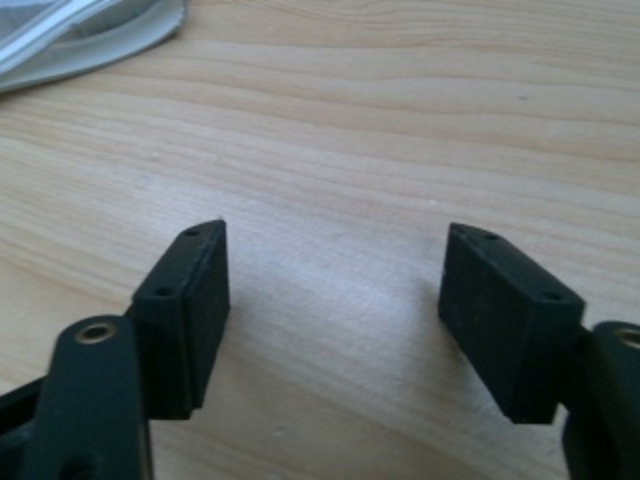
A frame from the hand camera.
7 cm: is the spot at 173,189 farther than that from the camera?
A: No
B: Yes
B: Yes
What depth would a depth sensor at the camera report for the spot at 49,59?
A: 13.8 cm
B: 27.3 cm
A: 13.8 cm
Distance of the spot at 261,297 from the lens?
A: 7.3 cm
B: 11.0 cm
B: 11.0 cm
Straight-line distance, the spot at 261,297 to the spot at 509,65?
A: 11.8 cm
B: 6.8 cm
A: 11.8 cm
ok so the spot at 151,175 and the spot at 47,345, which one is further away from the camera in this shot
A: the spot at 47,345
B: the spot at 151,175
B: the spot at 151,175
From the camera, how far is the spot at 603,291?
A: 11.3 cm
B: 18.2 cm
A: 11.3 cm
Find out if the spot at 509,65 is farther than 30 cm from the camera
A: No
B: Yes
A: No
